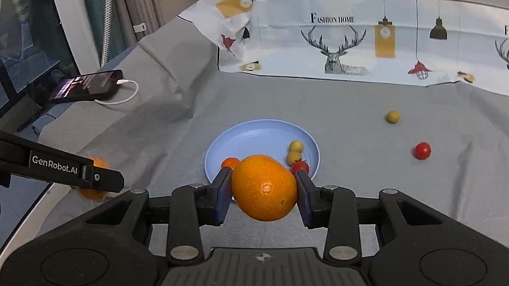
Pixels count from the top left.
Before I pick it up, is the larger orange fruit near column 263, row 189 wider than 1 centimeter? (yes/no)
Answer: Yes.
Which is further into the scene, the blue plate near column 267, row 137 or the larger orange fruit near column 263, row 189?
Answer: The blue plate.
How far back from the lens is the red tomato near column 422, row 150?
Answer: 16.6 inches.
